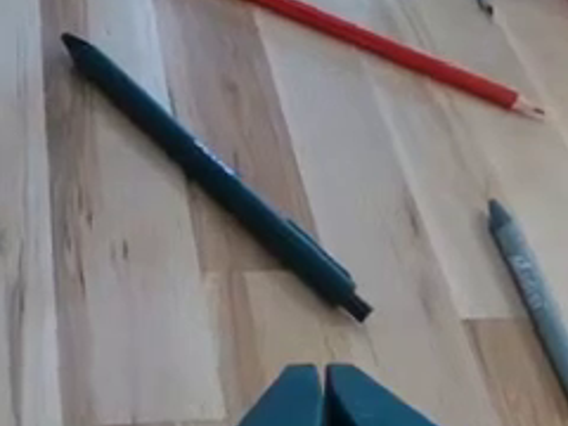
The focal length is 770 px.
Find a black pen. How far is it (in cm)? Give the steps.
Location: (275, 230)
Endpoints: (66, 46), (367, 313)
Size in pixels = sqrt((367 - 66)^2 + (313 - 46)^2) = 402 px
Actual size ≈ 14.0 cm
Distance from the camera = focal length * actual size / size in pixels = 770 * 14.0 / 402 = 26.8 cm
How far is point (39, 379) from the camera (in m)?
0.199
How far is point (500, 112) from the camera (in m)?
0.335
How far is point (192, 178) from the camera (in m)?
0.256
